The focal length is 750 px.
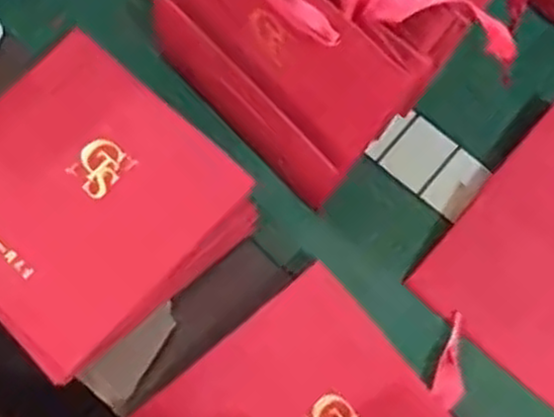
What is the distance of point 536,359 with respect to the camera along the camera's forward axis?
0.41 meters

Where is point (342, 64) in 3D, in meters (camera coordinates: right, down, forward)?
(0.032, -0.071, 0.373)

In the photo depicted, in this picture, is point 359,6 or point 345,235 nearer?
point 359,6

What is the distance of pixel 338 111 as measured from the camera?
0.38 metres

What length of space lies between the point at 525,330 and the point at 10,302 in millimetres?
276

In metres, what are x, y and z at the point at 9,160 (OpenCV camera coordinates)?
(-0.144, -0.026, 0.398)

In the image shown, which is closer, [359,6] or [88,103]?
[359,6]

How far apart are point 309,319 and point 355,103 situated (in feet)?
0.39

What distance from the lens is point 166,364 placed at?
424 millimetres

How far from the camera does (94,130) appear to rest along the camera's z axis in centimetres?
40.5

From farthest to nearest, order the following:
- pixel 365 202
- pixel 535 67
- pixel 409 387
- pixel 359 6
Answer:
pixel 535 67, pixel 365 202, pixel 409 387, pixel 359 6

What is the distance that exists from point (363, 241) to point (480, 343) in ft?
0.28

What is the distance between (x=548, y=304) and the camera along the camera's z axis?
0.42 m

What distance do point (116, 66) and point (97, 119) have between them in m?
0.03

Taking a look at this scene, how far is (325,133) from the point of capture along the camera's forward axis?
38.4cm

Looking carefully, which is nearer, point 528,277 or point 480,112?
point 528,277

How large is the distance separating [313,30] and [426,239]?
5.97 inches

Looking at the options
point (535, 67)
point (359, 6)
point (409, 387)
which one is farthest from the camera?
point (535, 67)

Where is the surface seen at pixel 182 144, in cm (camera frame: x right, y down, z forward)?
(-5.2, -3.5, 40.6)

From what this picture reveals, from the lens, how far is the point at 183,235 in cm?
38.8

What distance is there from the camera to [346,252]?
428 millimetres

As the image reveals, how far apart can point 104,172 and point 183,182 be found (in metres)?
0.04

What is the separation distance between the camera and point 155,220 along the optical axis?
1.289ft
